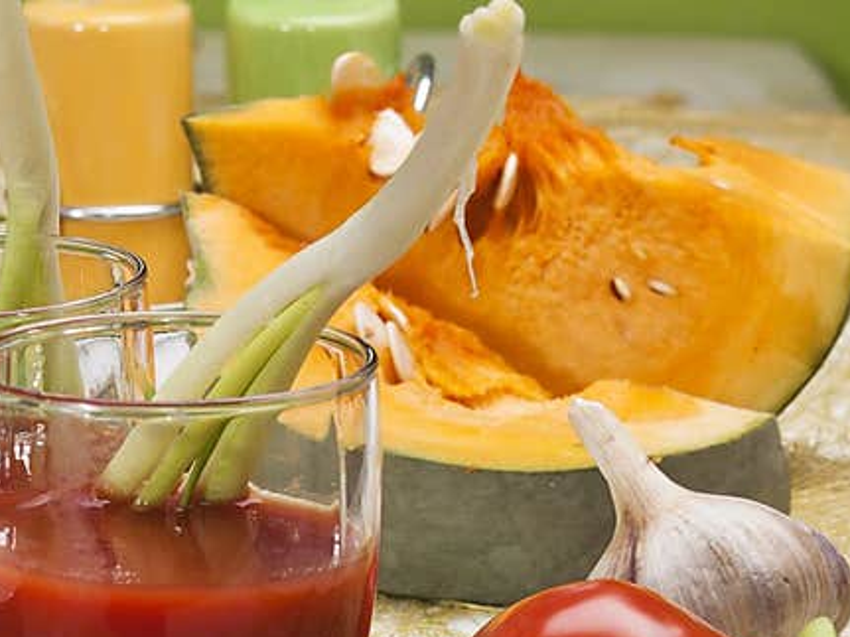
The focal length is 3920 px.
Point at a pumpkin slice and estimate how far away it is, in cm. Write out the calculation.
Position in the image: (586, 243)
Opposite edges: (196, 148), (847, 302)
Apparent span = sqrt((847 - 196)**2 + (302 - 148)**2) = 669 px
Actual span ~ 16.9 cm
Distance from the camera = focal length * actual span / apparent span = 3920 * 16.9 / 669 = 99.0 cm
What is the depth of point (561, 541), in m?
0.926
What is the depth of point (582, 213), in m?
0.994
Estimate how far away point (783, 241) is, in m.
0.973
